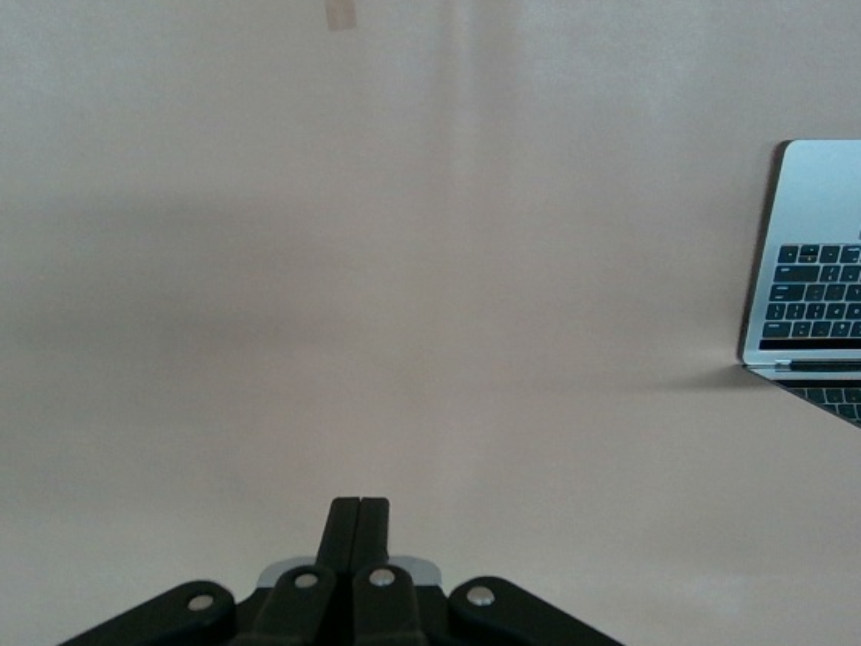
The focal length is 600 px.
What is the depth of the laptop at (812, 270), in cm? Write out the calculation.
Physical span ~ 23.0 cm
Edges: (812, 140), (812, 402)
Span in the image = 402 - 140 = 262 px
Depth = focal length * physical span / span in the image = 600 * 23.0 / 262 = 52.7 cm
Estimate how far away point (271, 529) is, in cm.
64.5
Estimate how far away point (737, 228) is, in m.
0.54
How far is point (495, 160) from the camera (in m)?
0.52
